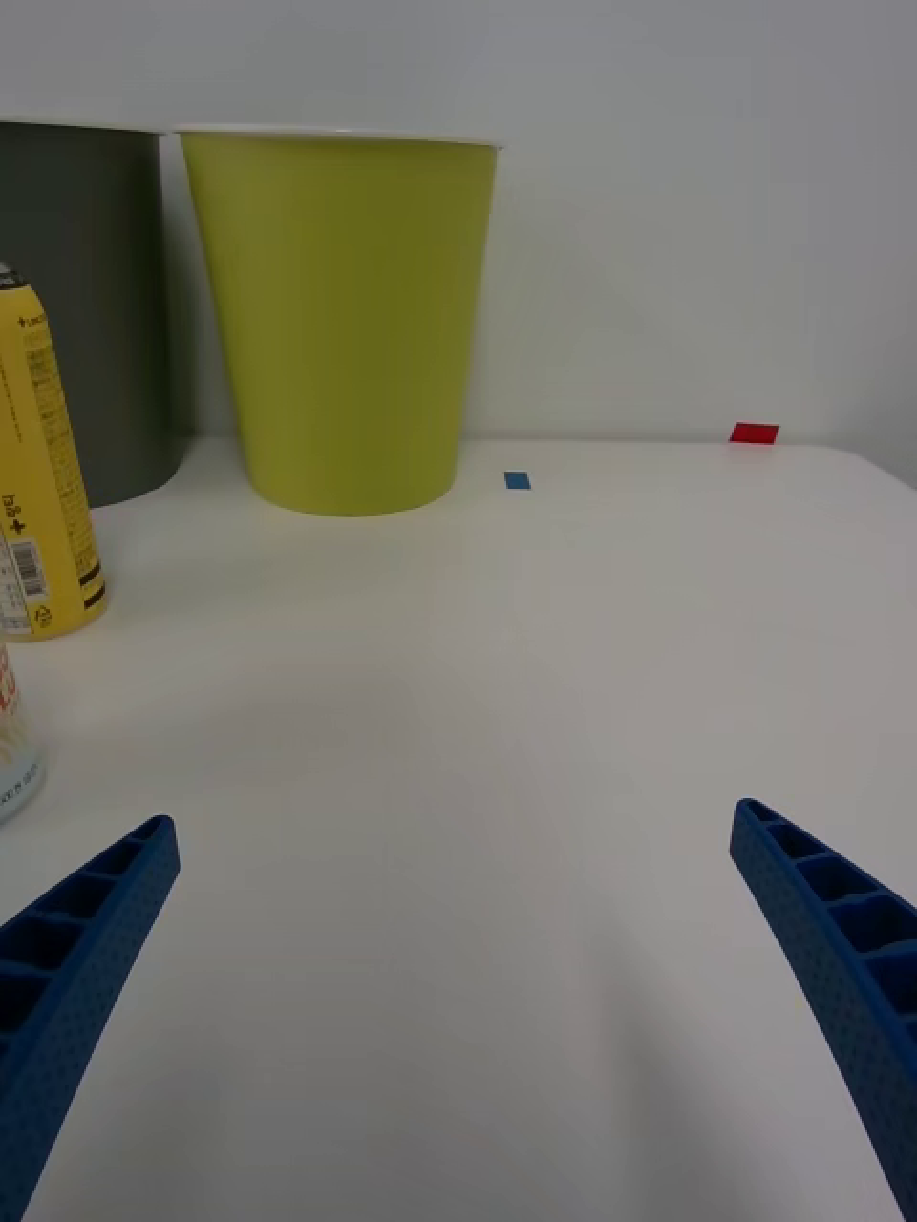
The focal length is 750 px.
Question: To bring the gray bin @ (86, 222) to the light green bin @ (344, 308), is the motion to the right or to the left in the image?
Answer: right

Question: Is the gripper opening of 34 centimetres wide enough to fit around the light green bin @ (344, 308)?
Answer: yep

